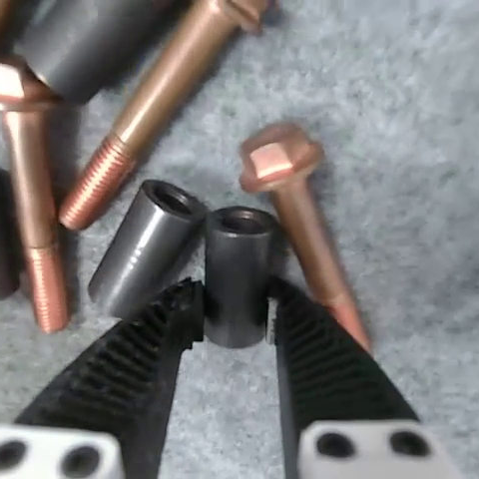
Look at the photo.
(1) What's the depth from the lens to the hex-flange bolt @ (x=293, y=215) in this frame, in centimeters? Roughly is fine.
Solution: The hex-flange bolt @ (x=293, y=215) sits about 11 cm away.
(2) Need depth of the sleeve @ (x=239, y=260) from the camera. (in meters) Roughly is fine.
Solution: Approximately 0.11 m.
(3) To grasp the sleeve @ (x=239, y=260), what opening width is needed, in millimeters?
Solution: Approximately 17 mm.
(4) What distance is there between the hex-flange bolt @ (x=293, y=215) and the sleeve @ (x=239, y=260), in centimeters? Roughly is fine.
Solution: Close to 2 cm.
